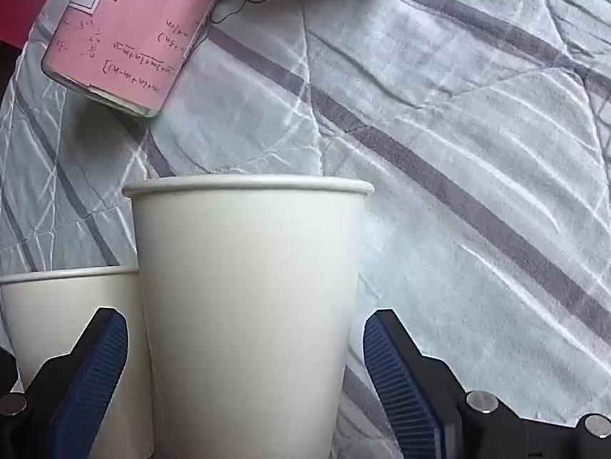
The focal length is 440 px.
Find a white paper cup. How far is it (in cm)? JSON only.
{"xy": [249, 263], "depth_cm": 9.9}
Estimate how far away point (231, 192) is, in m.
0.10
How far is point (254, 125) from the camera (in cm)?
18.1
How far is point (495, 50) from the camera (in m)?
0.12
